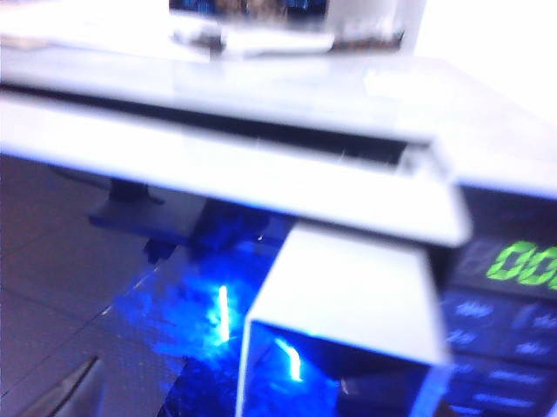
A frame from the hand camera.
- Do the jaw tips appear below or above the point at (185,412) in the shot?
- above
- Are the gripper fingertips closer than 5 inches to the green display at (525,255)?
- yes
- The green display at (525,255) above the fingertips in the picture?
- yes
